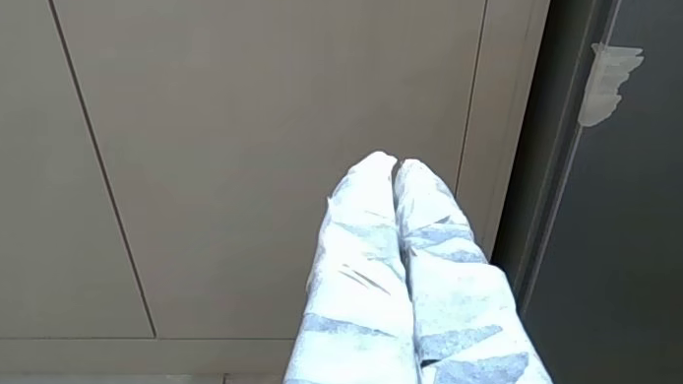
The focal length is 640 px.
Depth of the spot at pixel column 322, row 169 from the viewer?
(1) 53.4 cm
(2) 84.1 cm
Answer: 2
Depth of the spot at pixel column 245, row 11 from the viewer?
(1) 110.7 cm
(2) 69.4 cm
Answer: 2
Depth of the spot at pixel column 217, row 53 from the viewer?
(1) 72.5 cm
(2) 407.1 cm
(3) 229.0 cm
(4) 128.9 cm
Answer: 1
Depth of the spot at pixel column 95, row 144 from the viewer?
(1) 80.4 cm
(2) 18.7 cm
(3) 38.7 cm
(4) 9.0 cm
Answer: 1
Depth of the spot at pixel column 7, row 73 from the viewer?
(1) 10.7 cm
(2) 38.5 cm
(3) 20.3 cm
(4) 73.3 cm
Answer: 4
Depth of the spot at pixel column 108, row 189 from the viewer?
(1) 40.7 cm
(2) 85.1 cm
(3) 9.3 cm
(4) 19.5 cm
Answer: 2
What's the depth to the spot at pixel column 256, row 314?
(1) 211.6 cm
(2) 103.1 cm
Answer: 2
